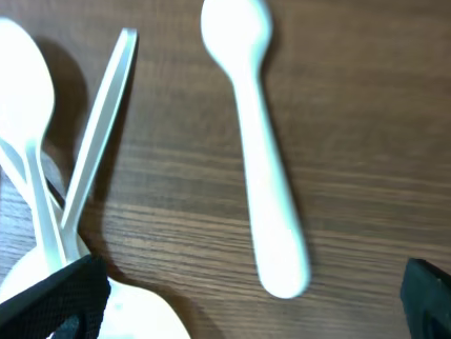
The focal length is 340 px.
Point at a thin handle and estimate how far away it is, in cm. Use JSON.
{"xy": [280, 247], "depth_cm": 15.9}
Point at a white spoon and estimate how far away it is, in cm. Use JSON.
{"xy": [234, 11], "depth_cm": 18.0}
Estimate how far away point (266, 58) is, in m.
0.178
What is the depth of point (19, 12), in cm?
17.9
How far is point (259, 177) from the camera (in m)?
0.165
